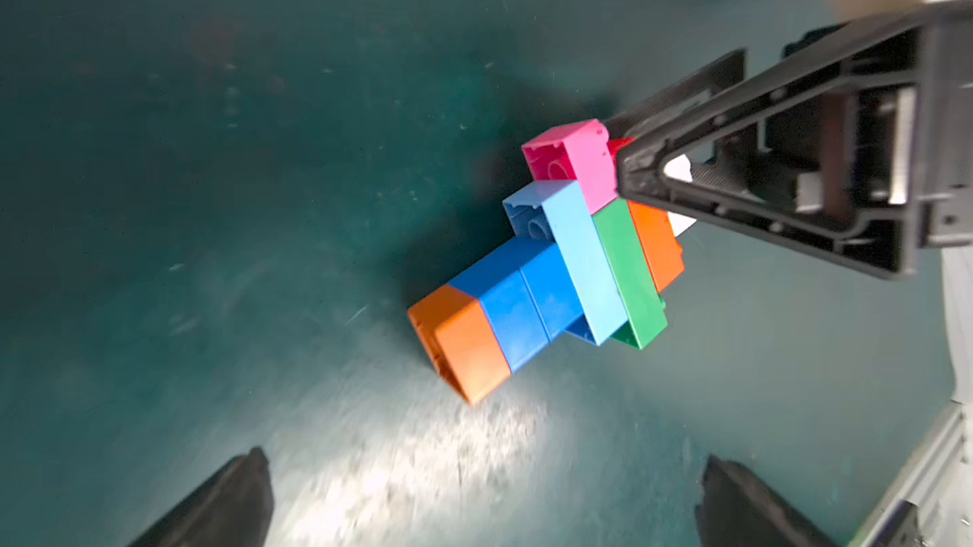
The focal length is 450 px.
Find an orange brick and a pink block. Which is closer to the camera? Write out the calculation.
Orange brick: pixel (450, 320), depth ≈ 16.0 cm
Pink block: pixel (568, 154), depth ≈ 18.2 cm
Depths: 16.0 < 18.2
Answer: orange brick
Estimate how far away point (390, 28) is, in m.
0.174
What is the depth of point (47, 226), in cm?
12.4
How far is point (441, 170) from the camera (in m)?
0.187
